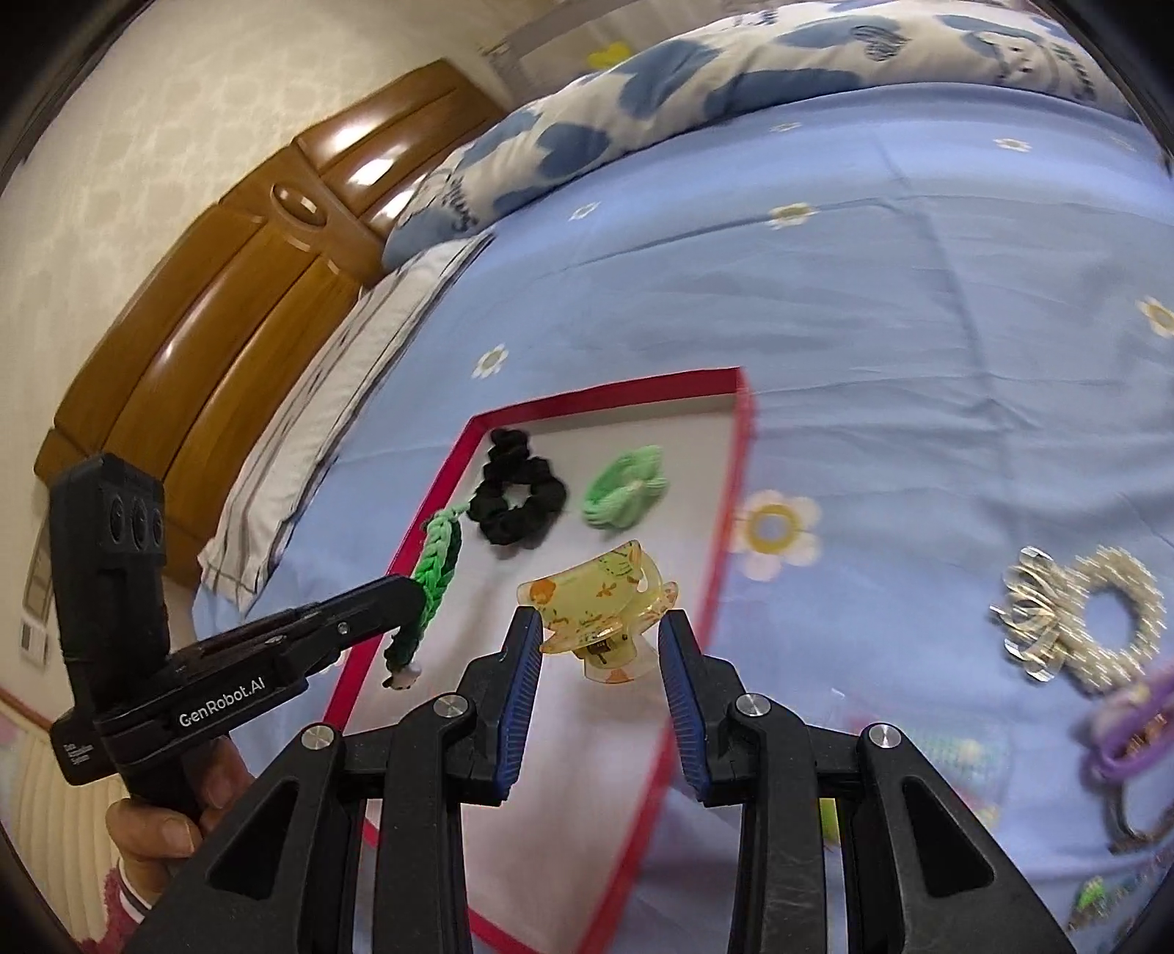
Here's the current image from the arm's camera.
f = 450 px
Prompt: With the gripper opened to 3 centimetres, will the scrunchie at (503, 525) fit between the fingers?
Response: No

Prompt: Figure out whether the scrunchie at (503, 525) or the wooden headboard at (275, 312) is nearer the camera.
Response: The scrunchie

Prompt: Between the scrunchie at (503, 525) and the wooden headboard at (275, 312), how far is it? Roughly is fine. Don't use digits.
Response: Ninety-six centimetres

